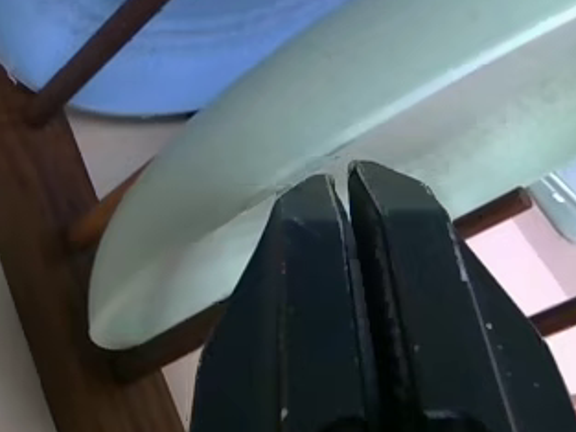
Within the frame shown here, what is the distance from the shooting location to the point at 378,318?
0.07m

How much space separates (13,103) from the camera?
8.19 inches

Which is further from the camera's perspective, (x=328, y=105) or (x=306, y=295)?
(x=328, y=105)

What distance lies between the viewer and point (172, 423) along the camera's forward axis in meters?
0.20

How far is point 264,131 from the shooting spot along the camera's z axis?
0.10m

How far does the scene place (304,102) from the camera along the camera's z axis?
0.10 metres

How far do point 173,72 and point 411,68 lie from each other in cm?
15.8

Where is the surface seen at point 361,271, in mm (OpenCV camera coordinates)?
(8, 6, 77)

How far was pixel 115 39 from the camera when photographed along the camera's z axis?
0.18 meters

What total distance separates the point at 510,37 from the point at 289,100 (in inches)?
1.19

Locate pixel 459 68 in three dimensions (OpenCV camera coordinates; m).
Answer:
(0.022, -0.019, 0.092)

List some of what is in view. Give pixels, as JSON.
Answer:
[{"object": "green plate", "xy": [497, 65]}]

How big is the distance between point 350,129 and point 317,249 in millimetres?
27

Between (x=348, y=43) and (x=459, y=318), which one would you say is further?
(x=348, y=43)

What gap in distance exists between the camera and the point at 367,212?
0.08 metres

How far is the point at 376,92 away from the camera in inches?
3.71

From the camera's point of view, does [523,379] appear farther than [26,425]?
No

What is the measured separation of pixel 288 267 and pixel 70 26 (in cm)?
15.5
